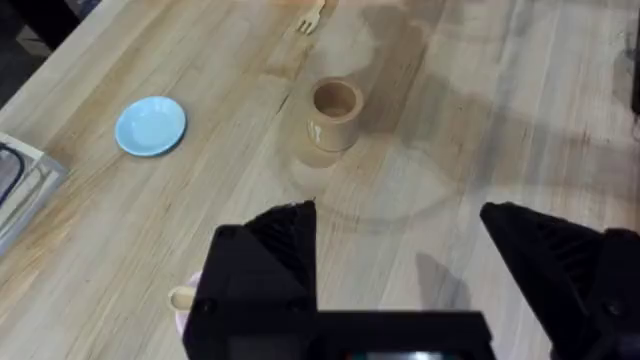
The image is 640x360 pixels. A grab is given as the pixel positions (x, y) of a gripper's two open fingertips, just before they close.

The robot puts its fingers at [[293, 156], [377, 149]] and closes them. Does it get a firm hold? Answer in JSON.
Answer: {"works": false, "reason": "misses"}

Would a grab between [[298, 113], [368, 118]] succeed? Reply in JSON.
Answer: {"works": true}

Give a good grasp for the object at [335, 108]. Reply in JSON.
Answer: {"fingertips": [[297, 115], [369, 117]]}

